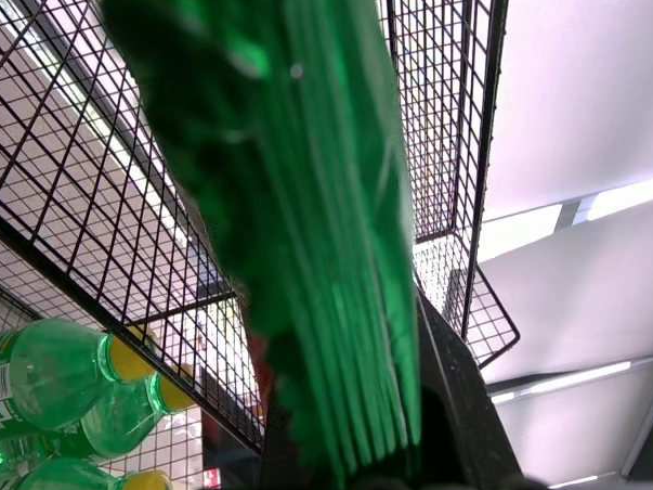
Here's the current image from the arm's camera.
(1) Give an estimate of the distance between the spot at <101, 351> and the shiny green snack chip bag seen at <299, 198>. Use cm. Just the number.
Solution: 23.5
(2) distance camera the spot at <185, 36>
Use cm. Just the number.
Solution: 4.3
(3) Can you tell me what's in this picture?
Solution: A shiny green packet fills the middle of the view, with black wire mesh baskets around it and some green bottles at the lower left.
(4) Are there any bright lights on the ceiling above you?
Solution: Yes, there are bright lights on the ceiling.
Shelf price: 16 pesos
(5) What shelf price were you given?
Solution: The shelf price is 16 pesos.
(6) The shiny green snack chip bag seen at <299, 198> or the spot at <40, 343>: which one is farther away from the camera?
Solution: spot at <40, 343>
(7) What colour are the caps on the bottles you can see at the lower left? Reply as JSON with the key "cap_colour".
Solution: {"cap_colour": "yellow"}
